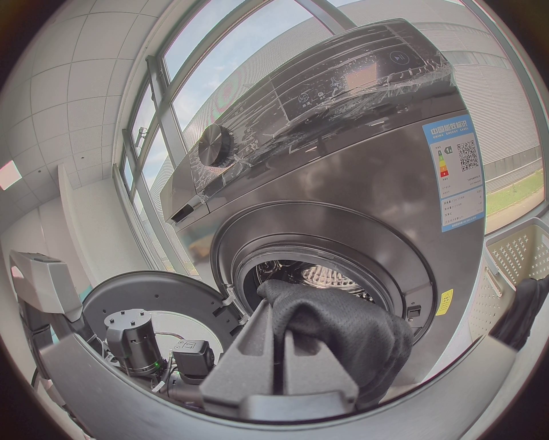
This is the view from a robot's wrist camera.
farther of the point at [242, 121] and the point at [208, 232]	The point at [208, 232].
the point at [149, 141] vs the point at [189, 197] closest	The point at [189, 197].
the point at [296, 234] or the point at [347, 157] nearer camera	The point at [347, 157].
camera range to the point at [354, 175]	5 inches.
